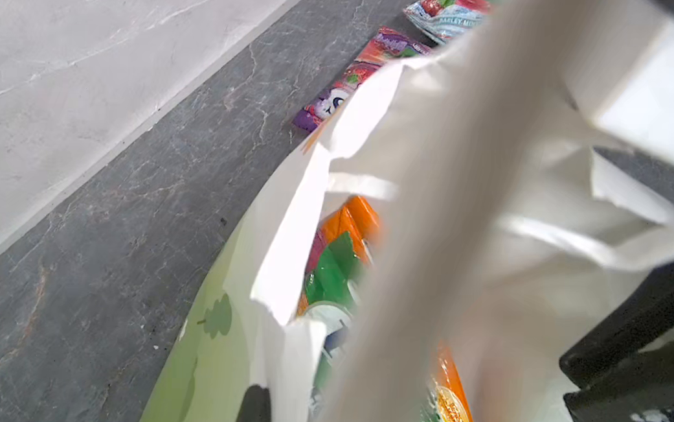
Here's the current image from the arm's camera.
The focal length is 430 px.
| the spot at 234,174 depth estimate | 17.5 inches |
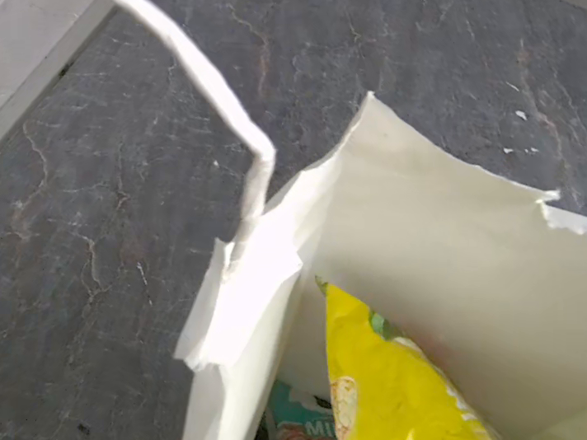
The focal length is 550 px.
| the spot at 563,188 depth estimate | 20.8 inches |
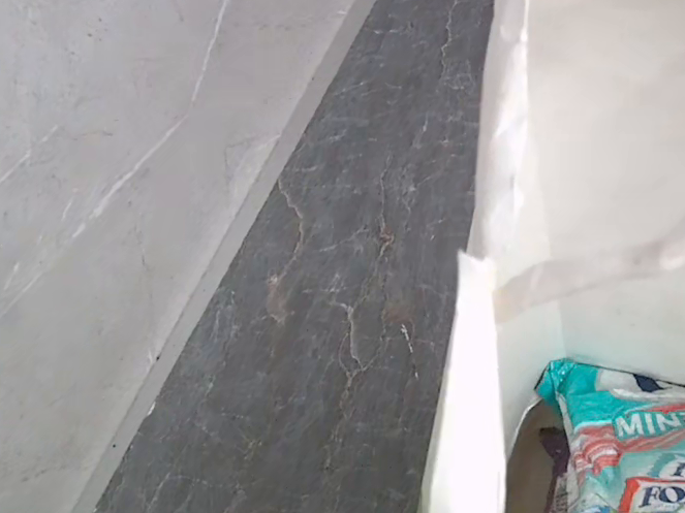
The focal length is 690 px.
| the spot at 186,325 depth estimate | 19.3 inches |
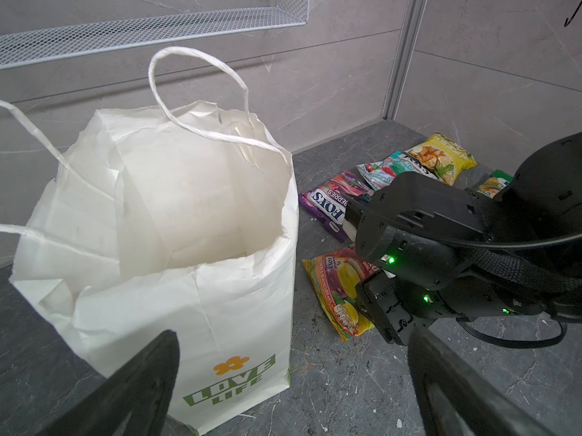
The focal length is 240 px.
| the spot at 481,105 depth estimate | 24.3 inches |
